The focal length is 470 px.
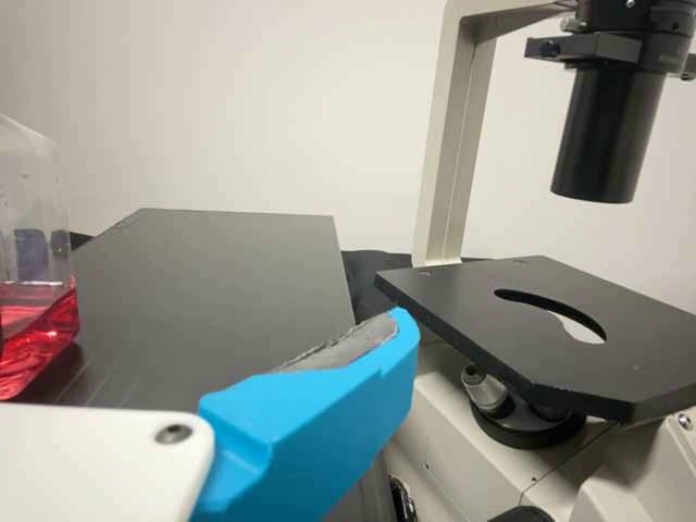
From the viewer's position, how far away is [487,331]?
0.282 metres

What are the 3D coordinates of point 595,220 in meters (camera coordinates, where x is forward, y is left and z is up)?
(1.016, -0.524, 0.084)

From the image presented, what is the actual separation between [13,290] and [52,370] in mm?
52

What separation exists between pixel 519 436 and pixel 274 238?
320 mm

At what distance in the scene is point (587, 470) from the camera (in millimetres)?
289

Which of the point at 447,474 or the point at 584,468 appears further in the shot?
the point at 447,474

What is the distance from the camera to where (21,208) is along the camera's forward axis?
0.231m

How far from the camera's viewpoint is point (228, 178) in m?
1.018

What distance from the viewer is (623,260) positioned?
3.422 feet

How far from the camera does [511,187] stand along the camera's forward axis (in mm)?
1009

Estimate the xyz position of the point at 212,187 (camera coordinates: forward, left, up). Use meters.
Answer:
(1.023, 0.294, 0.156)

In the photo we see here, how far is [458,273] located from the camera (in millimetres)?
376

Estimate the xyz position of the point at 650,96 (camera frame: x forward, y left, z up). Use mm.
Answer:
(260, -164, 89)

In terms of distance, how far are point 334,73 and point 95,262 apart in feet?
2.249

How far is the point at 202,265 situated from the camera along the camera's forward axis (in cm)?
42.3

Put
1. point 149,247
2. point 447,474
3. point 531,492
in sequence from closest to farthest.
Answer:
point 531,492
point 447,474
point 149,247

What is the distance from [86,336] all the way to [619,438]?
0.314 metres

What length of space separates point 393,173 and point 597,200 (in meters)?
0.761

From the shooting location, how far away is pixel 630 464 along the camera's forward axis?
0.831ft

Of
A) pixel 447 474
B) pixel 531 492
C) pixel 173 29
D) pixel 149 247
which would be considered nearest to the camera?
pixel 531 492

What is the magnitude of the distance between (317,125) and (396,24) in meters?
0.246

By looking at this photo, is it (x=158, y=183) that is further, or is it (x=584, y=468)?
(x=158, y=183)
